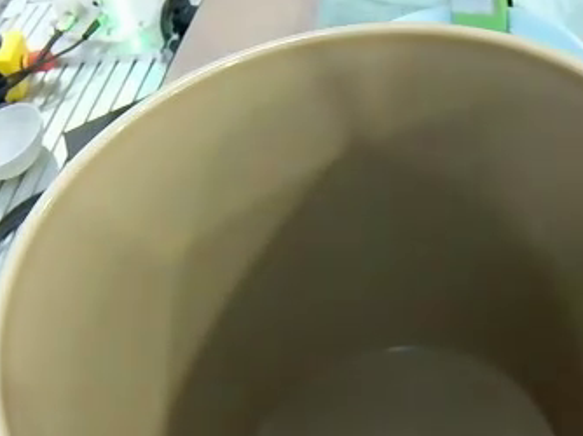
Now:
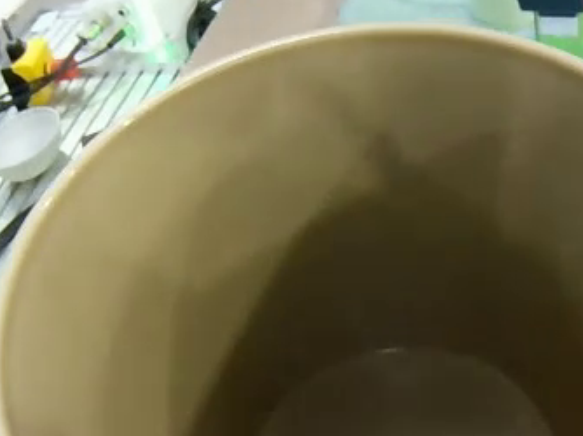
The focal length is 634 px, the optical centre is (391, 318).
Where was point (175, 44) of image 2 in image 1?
[149, 32]
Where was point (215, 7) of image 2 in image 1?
out of view
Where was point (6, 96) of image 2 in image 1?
out of view
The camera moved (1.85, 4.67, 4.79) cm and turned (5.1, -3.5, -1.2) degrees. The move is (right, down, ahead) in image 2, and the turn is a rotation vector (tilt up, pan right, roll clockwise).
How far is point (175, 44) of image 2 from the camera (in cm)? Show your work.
Match in image 1: (149, 32)
Lens distortion: too large to triangulate
Estimated depth ≈ 82.2 cm
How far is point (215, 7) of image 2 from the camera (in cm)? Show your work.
Match in image 1: out of view, so can't triangulate
Estimated depth ≈ 83.8 cm
